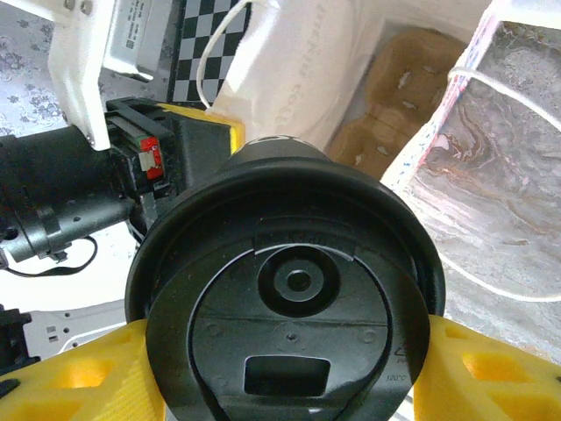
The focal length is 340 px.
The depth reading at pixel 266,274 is 7.8cm.
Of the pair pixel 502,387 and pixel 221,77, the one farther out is pixel 221,77.
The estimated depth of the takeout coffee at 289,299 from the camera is 7.9cm.
